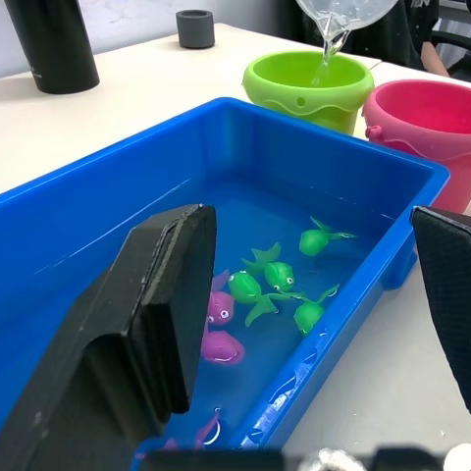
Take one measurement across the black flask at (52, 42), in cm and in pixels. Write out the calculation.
Real size ≈ 8.4 cm
Edges: (24, 51), (86, 33)
Apparent size = √((86 - 24)² + (51 - 33)²) = 65 px
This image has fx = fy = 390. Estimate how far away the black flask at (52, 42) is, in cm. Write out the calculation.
Distance = focal length · real size / apparent size = 390 · 8.4 / 65 = 50.4 cm
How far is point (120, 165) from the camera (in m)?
0.258
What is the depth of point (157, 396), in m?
0.062
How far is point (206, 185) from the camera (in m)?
0.323
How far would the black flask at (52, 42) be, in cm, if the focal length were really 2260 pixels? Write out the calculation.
Distance = focal length · real size / apparent size = 2260 · 8.4 / 65 = 292.1 cm
